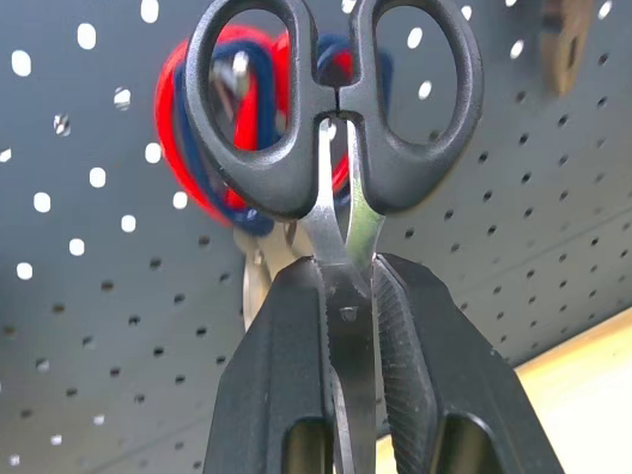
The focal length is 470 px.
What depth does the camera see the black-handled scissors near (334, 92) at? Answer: 97 millimetres
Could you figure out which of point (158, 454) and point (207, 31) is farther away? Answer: Point (158, 454)
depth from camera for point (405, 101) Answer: 202 millimetres
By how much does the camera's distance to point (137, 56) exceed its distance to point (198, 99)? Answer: 66 millimetres
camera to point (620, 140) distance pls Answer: 253 millimetres
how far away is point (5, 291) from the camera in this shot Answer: 193 millimetres
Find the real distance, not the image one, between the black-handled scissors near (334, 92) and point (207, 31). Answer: 29 millimetres
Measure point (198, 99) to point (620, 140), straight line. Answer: 247 millimetres
